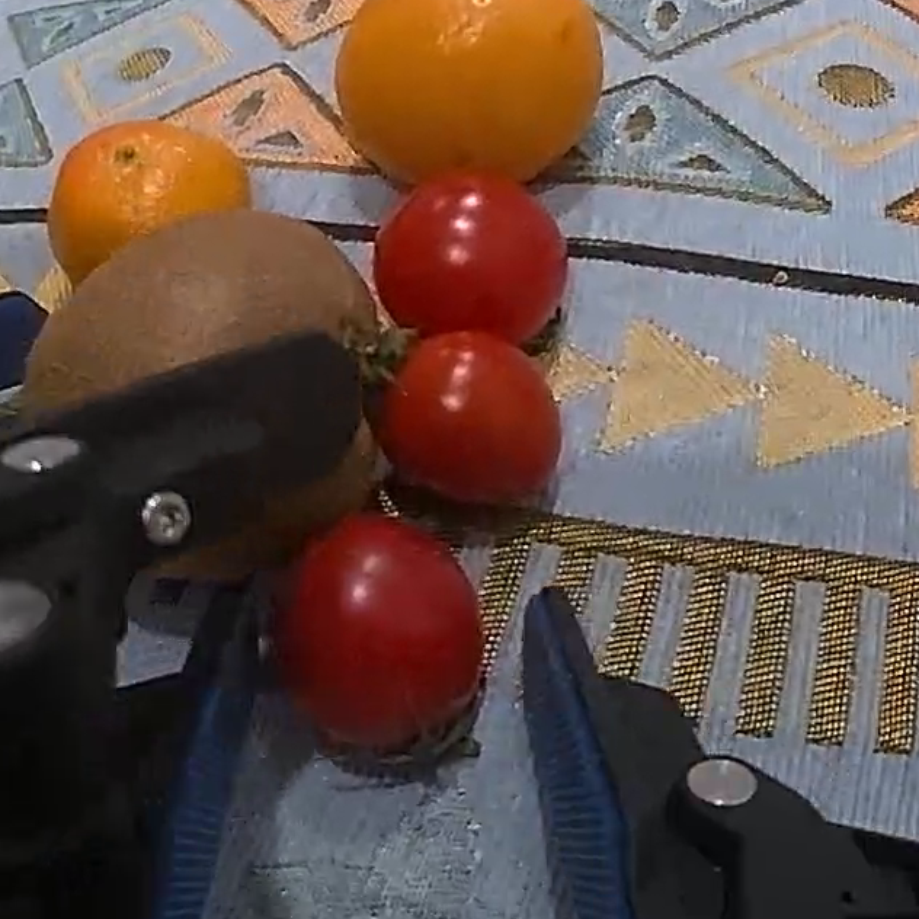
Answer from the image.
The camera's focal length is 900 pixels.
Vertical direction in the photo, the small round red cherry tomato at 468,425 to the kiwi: up.
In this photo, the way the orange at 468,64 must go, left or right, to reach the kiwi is left.
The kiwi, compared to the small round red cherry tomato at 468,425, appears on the left side in the image.
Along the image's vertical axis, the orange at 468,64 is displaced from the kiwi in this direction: up.
